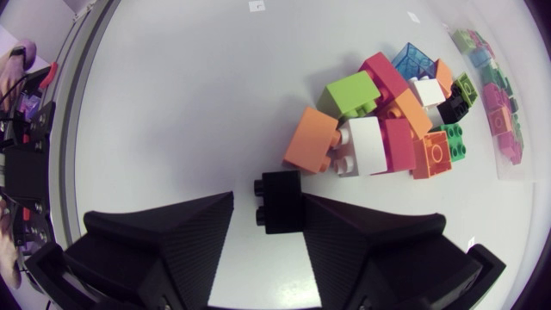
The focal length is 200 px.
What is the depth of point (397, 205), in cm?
11.9
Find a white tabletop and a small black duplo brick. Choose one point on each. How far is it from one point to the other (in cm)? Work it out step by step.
White tabletop: at (172, 102), depth ≈ 14.0 cm
Small black duplo brick: at (280, 207), depth ≈ 9.3 cm
Offset in the image plane ≈ 10.4 cm
Depth offset = 14.0 − 9.3 = 4.7 cm
Distance = √(offset in the image plane² + depth offset²) = √(10.4² + 4.7²) = 11.4 cm
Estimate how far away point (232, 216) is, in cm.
12.3
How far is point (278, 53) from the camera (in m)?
0.145
